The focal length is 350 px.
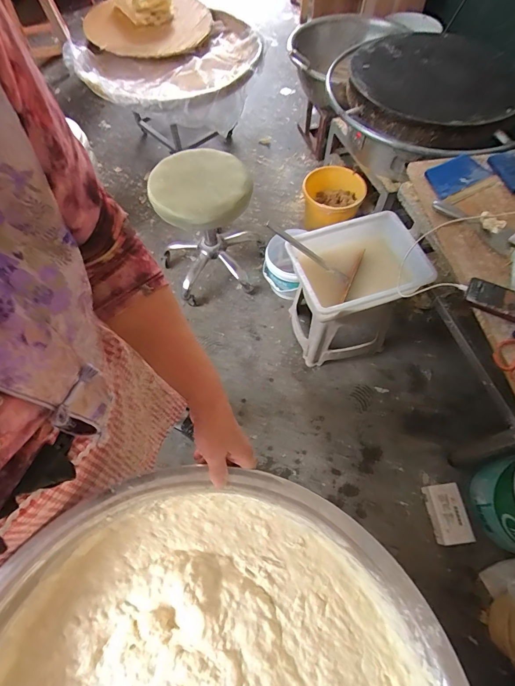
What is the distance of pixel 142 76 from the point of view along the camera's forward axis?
1.586 m

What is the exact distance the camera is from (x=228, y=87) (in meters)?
1.490

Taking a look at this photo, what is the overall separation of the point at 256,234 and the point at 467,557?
4.384 feet

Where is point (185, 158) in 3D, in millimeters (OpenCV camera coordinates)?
(-245, -629, 1196)

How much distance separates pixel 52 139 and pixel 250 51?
76.29 inches

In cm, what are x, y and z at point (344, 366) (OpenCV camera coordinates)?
(31.4, 8.5, 126.7)

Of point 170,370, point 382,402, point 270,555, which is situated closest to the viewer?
point 170,370

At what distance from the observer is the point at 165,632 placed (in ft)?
1.397

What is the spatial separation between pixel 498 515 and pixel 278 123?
2126 millimetres

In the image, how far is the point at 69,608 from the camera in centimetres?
44.0

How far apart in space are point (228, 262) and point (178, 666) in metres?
1.188

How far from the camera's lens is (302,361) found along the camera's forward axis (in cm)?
129.1

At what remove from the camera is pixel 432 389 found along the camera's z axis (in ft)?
3.960

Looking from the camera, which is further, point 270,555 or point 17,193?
point 270,555

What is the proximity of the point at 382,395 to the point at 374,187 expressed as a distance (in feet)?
2.442

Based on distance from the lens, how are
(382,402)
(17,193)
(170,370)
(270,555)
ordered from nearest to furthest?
(17,193), (170,370), (270,555), (382,402)

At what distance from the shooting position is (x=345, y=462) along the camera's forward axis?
1130 millimetres

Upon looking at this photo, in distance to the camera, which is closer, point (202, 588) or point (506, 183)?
point (202, 588)

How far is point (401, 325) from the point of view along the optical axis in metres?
1.314

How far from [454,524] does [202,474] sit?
0.879m

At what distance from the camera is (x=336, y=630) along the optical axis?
0.424 meters

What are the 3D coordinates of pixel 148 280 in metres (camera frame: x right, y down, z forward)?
(-0.116, -0.066, 0.372)

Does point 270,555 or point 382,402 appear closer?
point 270,555
